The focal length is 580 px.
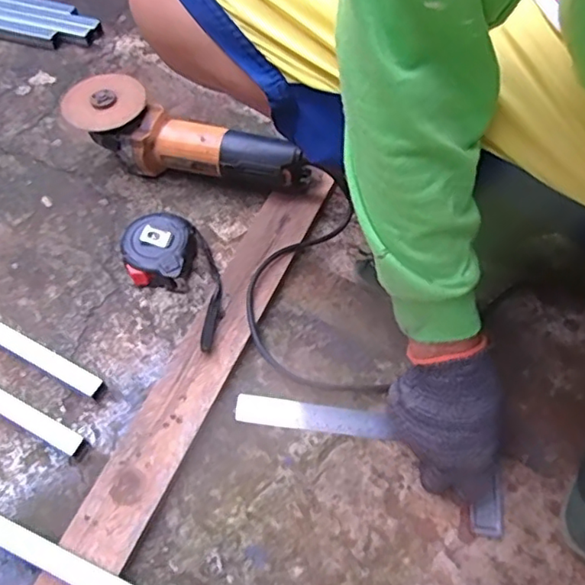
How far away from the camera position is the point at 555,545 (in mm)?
507

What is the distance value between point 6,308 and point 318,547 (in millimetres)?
408

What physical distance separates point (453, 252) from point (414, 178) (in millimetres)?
73

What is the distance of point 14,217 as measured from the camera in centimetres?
69.0

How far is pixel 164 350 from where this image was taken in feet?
1.974

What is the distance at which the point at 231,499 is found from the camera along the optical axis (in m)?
0.525

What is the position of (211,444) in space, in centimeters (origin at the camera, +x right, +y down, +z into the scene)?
(-7.8, 14.5, 55.1)

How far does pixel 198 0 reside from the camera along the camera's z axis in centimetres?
40.0

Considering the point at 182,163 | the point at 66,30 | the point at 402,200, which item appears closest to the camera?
the point at 402,200

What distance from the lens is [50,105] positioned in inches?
31.19

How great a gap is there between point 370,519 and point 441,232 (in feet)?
0.905

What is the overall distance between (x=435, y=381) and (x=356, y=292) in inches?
7.57

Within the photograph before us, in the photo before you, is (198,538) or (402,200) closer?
(402,200)

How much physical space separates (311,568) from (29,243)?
469mm

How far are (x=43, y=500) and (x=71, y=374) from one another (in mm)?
118

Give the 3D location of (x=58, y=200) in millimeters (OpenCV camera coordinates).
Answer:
(-286, -113, 705)

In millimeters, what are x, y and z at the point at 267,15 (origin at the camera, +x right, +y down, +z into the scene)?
(-17, -192, 399)

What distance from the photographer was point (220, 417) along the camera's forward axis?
562 millimetres

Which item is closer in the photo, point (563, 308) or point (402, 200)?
point (402, 200)

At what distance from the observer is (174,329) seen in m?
0.614

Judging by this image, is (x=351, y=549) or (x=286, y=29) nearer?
(x=286, y=29)

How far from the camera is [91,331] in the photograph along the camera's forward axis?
61.1cm

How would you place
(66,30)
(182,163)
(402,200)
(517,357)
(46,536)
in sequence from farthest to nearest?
(66,30), (182,163), (517,357), (46,536), (402,200)
